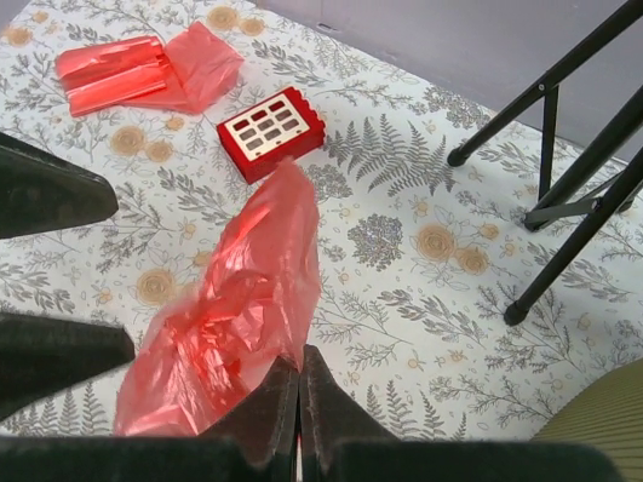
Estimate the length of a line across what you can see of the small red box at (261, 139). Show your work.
Actual span ≈ 10.1 cm
Edges: (230, 156), (313, 111)
Span in pixels = √((313 − 230)² + (156 − 111)²) = 94 px
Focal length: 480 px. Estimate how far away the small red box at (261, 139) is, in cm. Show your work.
Distance from the camera = focal length × actual span / span in pixels = 480 × 10.1 / 94 = 51.6 cm
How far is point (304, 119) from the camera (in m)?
0.501
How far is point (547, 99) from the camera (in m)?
0.371
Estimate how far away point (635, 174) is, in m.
0.295
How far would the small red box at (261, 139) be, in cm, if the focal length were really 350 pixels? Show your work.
Distance from the camera = focal length × actual span / span in pixels = 350 × 10.1 / 94 = 37.6 cm
